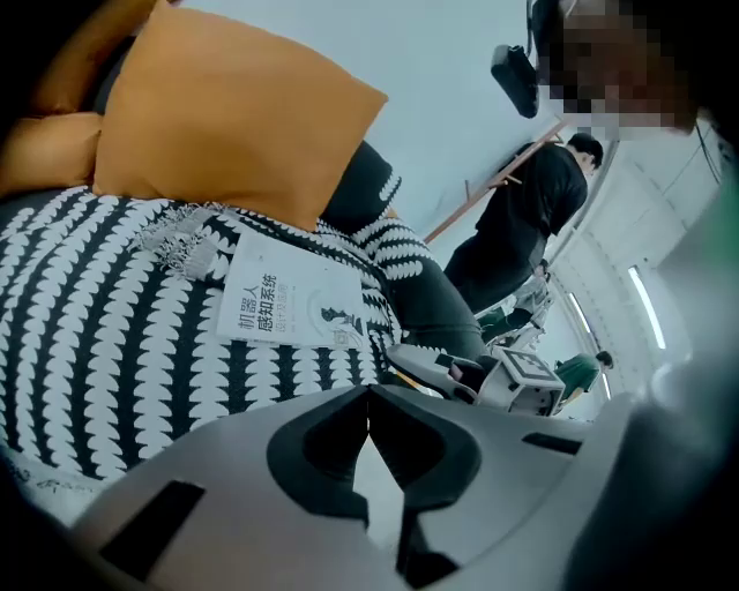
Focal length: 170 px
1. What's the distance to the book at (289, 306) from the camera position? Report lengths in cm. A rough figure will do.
26cm.
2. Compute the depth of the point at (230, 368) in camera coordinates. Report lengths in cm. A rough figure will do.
17cm.
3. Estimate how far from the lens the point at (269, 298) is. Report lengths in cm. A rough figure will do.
24cm.
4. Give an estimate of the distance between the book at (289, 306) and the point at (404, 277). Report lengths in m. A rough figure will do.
0.34m.
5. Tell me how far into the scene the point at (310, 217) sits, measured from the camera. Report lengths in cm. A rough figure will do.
39cm.
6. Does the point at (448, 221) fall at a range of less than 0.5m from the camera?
No.
